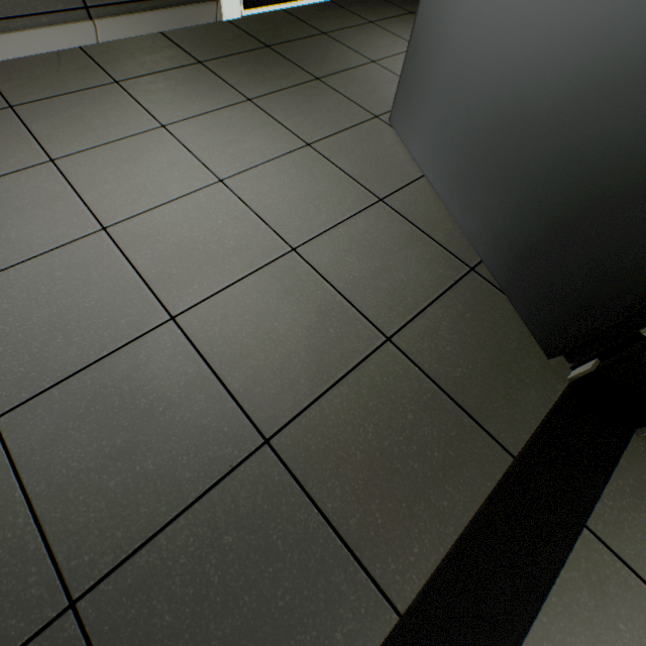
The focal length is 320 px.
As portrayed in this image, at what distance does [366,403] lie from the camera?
37.8 inches

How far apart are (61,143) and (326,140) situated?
47.5 inches

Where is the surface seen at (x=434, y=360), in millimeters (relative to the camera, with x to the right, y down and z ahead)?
(364, 124, 1055)

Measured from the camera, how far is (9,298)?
1023 mm

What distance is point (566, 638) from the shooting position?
73 centimetres

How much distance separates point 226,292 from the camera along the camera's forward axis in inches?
43.9

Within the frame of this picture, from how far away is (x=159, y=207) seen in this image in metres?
1.29

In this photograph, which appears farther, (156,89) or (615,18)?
(156,89)

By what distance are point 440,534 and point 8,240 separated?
1654mm

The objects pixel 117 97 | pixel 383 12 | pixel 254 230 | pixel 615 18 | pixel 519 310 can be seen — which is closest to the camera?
pixel 615 18

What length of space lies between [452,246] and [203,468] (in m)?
1.20

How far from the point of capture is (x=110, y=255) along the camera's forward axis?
1.15m

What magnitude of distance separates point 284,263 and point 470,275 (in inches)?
28.6

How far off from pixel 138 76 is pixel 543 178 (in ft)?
6.87

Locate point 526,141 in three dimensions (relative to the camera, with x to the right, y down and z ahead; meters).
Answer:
(0.62, -0.56, 0.99)

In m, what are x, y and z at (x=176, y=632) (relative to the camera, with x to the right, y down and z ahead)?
(-0.30, 0.64, 0.67)

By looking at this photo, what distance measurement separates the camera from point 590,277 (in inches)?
34.8

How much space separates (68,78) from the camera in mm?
1711

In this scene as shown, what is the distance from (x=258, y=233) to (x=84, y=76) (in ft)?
4.91

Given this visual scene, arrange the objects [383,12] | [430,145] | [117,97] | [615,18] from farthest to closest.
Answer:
1. [383,12]
2. [117,97]
3. [430,145]
4. [615,18]

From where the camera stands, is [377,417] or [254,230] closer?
[377,417]

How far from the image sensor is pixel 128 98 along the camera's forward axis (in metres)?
1.67

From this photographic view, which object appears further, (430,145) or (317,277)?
(430,145)
